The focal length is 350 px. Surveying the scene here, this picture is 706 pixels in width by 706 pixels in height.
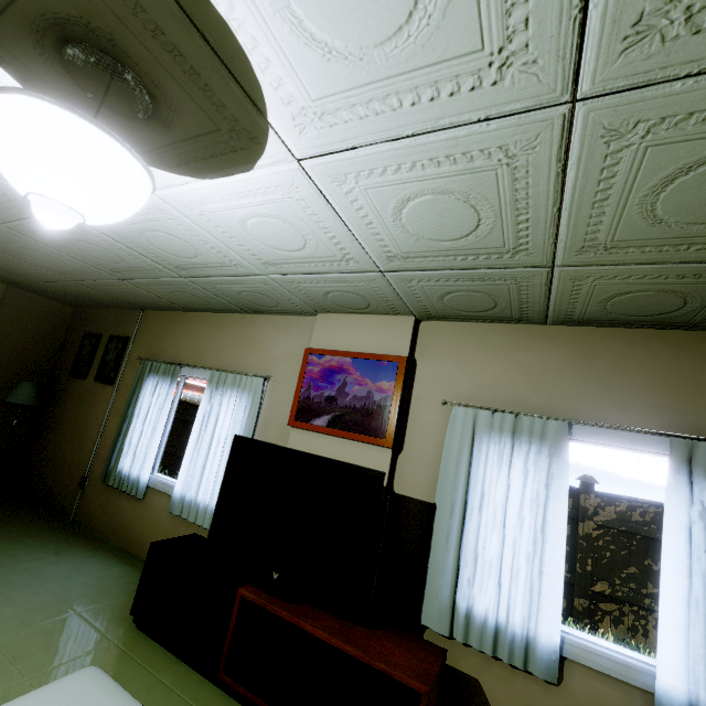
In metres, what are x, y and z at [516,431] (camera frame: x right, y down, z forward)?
(1.17, 0.56, 2.52)

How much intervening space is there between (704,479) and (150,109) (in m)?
3.34

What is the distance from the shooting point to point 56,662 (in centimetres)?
221

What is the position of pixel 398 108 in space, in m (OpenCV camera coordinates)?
(0.15, -0.81, 1.17)

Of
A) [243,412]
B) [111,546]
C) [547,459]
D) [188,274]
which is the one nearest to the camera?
[547,459]

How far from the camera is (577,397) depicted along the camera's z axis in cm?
246

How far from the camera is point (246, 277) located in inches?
116

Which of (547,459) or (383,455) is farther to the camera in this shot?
(383,455)

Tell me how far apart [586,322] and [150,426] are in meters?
4.52

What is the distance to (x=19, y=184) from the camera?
1.10 meters

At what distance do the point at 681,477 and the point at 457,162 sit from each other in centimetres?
224

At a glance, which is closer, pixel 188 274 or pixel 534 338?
pixel 534 338

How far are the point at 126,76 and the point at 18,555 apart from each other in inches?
169

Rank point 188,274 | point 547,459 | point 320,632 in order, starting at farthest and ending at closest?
1. point 188,274
2. point 547,459
3. point 320,632

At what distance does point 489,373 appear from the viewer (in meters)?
2.76

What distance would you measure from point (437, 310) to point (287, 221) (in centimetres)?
140

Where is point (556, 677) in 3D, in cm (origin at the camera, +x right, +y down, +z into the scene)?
(120, 191, 208)

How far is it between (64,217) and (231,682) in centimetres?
269

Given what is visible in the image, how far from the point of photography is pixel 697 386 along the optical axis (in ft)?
7.23

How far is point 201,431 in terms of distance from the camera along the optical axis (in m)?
3.82

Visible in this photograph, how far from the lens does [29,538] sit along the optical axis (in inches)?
146

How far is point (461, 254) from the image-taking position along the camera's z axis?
1.95 metres

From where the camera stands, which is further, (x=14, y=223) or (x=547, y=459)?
(x=14, y=223)
